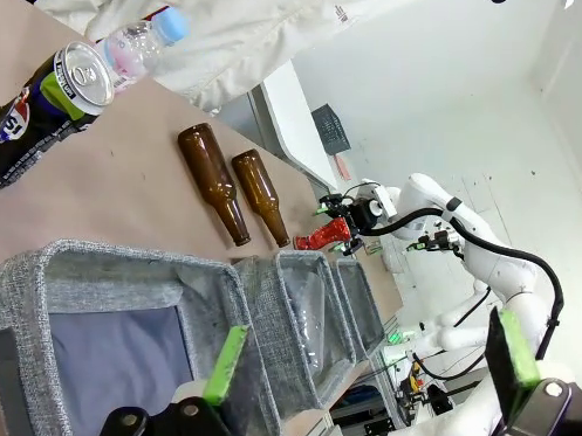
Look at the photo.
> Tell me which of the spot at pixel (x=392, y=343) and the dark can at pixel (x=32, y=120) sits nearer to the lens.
the dark can at pixel (x=32, y=120)
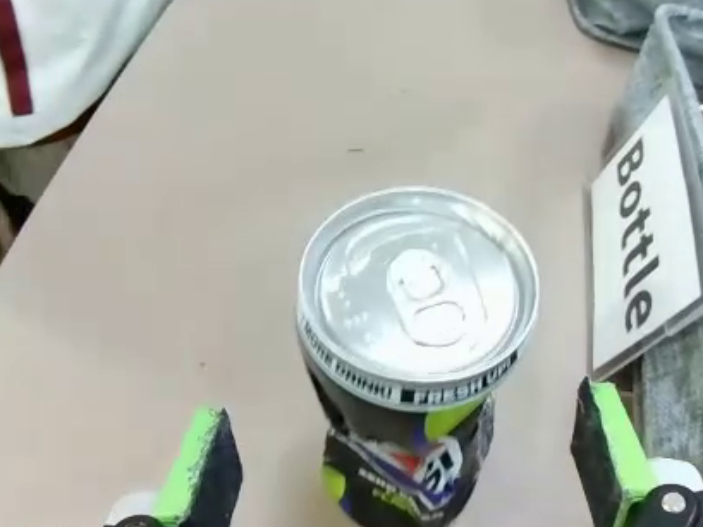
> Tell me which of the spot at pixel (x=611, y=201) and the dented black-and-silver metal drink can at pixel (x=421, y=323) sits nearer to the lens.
the dented black-and-silver metal drink can at pixel (x=421, y=323)
